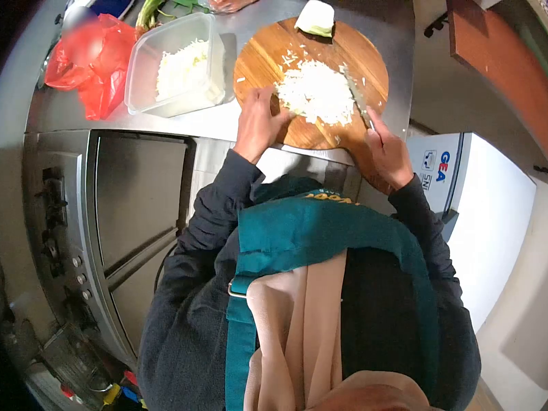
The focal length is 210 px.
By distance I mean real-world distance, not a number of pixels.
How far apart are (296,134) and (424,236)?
29.3 centimetres

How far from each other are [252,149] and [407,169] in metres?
0.245

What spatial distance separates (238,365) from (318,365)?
0.206 ft

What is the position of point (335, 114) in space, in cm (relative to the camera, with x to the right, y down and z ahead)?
(11.3, -17.3, 36.2)

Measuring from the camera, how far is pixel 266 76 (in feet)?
1.179

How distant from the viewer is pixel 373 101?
13.90 inches

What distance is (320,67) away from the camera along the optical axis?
1.126 feet

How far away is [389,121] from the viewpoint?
37.9 centimetres

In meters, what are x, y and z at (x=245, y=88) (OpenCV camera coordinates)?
(-0.060, -0.229, 0.368)

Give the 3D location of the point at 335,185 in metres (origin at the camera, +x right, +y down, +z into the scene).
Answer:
(0.360, -0.119, 1.205)

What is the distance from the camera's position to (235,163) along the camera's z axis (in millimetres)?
315

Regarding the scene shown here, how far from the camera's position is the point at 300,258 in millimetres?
194

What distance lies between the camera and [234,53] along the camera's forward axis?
376 millimetres

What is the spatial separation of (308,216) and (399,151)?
18.7 cm

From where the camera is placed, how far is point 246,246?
22.0 centimetres

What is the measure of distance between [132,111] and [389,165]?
47.3cm

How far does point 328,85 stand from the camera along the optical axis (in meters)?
0.351
